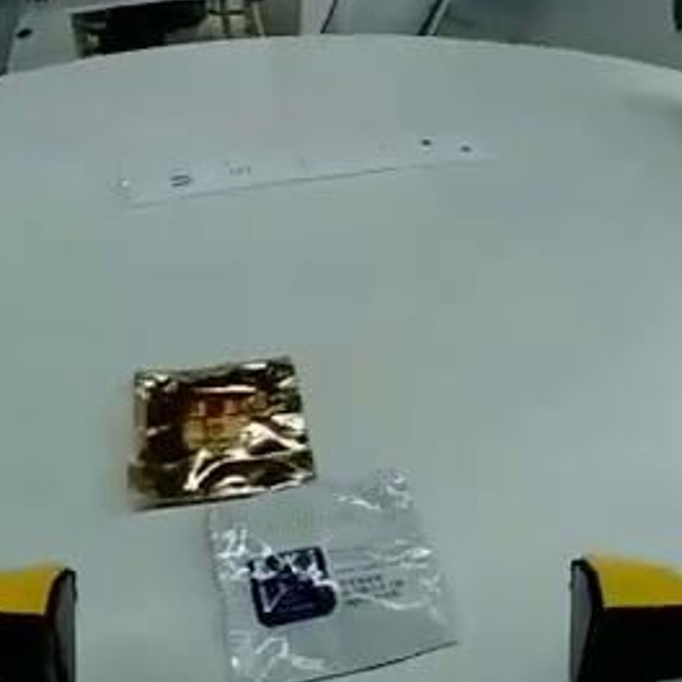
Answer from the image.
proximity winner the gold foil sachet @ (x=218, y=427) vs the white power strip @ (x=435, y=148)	The gold foil sachet.
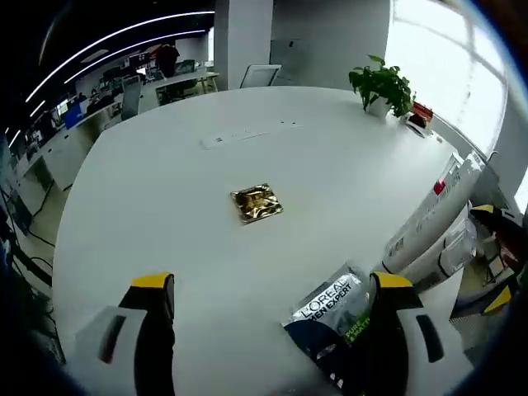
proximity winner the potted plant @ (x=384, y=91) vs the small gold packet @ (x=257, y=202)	The small gold packet.
